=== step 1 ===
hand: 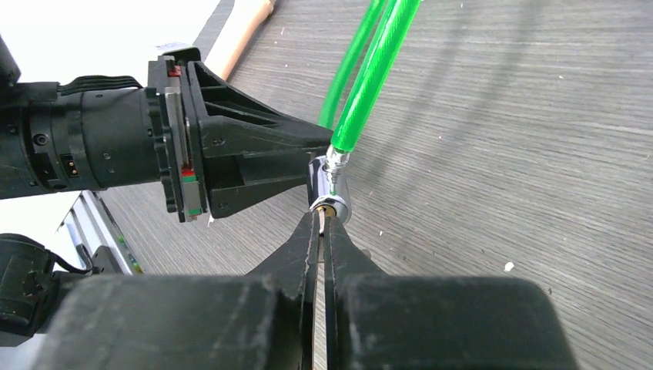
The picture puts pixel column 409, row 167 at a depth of 24 cm.
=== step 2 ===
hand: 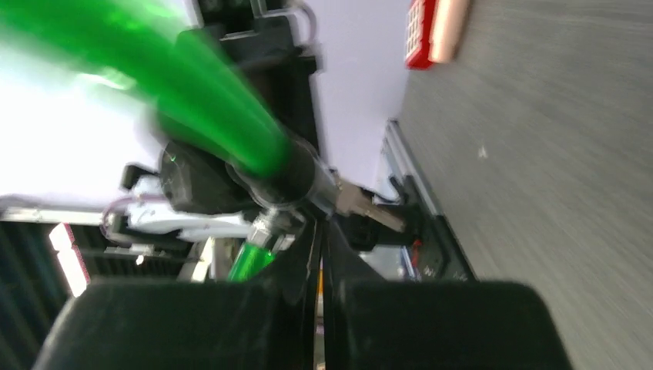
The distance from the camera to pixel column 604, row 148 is 19 cm.
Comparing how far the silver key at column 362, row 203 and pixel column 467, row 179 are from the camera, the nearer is pixel column 467, row 179.
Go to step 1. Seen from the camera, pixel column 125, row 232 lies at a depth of 45 cm.
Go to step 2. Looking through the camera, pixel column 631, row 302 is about 17 cm away.
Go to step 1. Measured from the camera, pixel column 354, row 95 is 15 cm away.
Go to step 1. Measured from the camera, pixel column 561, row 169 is 18 cm away.
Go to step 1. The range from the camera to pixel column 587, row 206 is 17 cm.
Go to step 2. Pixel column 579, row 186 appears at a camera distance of 21 cm.
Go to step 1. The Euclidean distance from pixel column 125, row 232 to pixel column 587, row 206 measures 49 cm.
